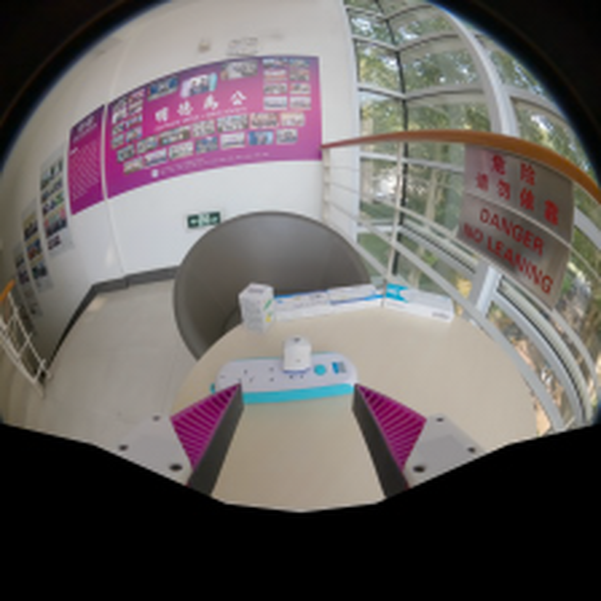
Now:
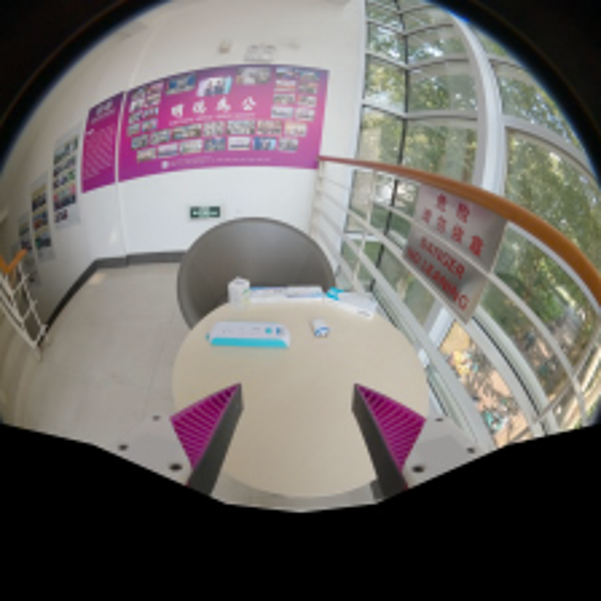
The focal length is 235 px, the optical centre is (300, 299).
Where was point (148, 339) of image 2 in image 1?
[154, 367]
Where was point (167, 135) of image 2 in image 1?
[154, 142]
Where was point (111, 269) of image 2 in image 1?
[110, 293]
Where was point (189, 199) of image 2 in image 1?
[185, 208]
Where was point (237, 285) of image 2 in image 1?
[252, 295]
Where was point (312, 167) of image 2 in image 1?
[316, 157]
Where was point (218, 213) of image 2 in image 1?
[218, 219]
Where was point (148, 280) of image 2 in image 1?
[150, 300]
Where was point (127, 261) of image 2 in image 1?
[126, 282]
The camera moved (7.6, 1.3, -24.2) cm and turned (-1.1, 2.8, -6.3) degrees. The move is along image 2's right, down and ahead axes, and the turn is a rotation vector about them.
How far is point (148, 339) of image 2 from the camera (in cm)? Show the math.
In image 1: (154, 367)
Lens distortion: too large to triangulate
Estimated depth ≈ 144.6 cm
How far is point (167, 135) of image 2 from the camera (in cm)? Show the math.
In image 1: (154, 142)
Lens distortion: too large to triangulate
Estimated depth ≈ 159.6 cm
